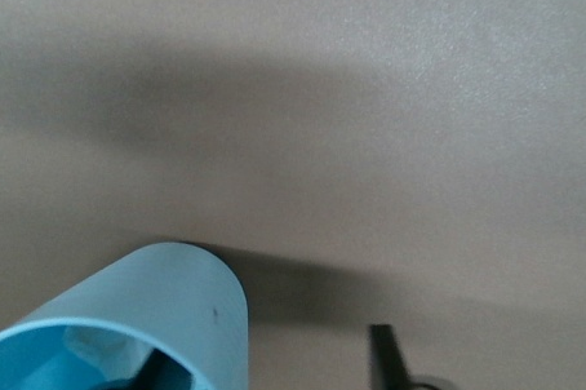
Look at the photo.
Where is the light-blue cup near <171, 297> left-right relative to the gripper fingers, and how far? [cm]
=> left by 2.9 centimeters
